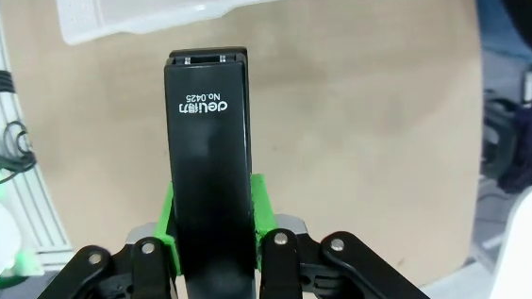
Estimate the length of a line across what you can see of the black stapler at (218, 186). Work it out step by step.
Real size ≈ 2.6 cm
Edges: (172, 189), (250, 184)
Size in pixels = √((250 − 172)² + (189 − 184)²) = 78 px
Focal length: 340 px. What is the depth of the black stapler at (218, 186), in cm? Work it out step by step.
Depth = focal length × real size ÷ size in pixels = 340 × 2.6 ÷ 78 = 11.3 cm
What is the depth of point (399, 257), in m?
0.452
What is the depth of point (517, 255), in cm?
50.2
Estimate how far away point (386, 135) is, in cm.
40.0
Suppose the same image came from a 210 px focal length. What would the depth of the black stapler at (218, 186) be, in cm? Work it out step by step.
Depth = focal length × real size ÷ size in pixels = 210 × 2.6 ÷ 78 = 7.0 cm
